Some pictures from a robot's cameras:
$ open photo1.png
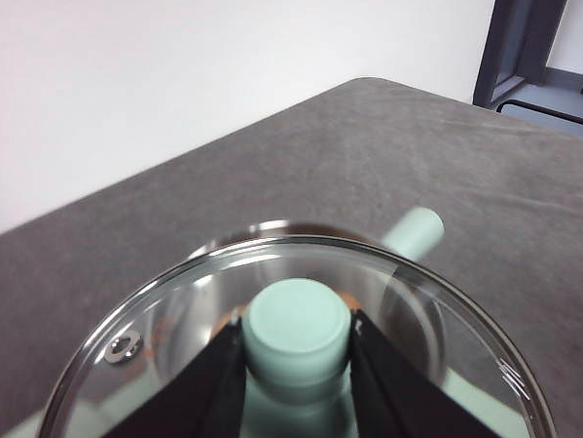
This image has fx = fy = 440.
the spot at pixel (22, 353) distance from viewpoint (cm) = 38.5
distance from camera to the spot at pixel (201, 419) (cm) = 7.5
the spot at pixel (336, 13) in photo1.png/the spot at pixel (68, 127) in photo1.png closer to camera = spot at pixel (68, 127) in photo1.png
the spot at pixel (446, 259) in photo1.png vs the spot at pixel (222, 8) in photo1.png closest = spot at pixel (446, 259) in photo1.png
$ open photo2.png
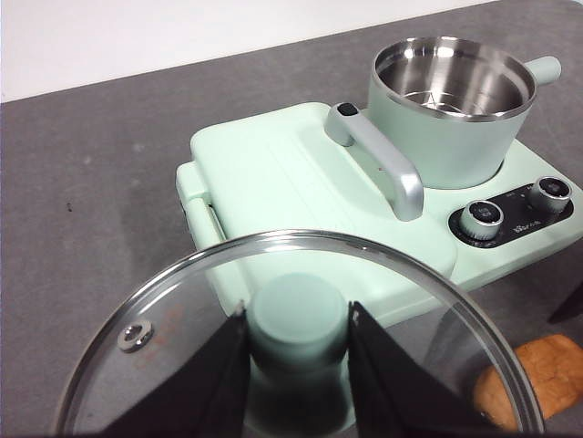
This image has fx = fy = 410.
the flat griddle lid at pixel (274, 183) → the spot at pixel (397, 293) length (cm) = 21.0
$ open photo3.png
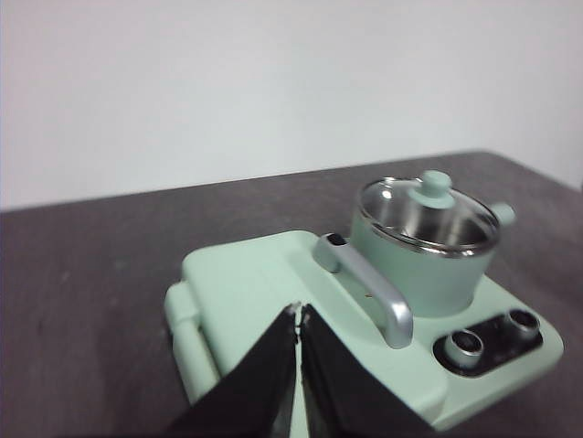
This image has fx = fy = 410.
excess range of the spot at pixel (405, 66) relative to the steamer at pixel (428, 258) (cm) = 48.0
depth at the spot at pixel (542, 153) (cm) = 130.7
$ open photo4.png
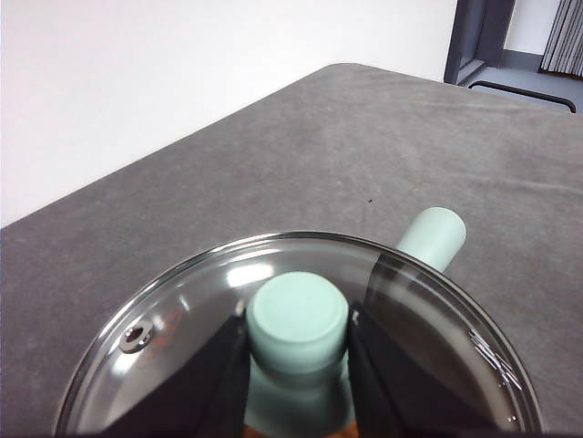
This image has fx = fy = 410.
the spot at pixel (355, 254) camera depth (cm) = 19.5
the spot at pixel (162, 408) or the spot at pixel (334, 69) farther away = spot at pixel (334, 69)
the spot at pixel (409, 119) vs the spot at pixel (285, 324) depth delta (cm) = 52.3
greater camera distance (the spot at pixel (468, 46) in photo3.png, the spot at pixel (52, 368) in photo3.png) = spot at pixel (468, 46) in photo3.png
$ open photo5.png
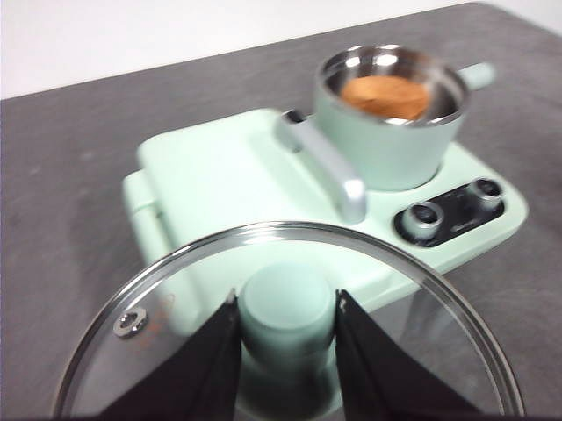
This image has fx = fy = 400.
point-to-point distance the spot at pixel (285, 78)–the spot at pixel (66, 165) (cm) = 37.5
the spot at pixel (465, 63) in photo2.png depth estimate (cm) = 45.9
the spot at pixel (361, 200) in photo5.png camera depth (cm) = 33.2
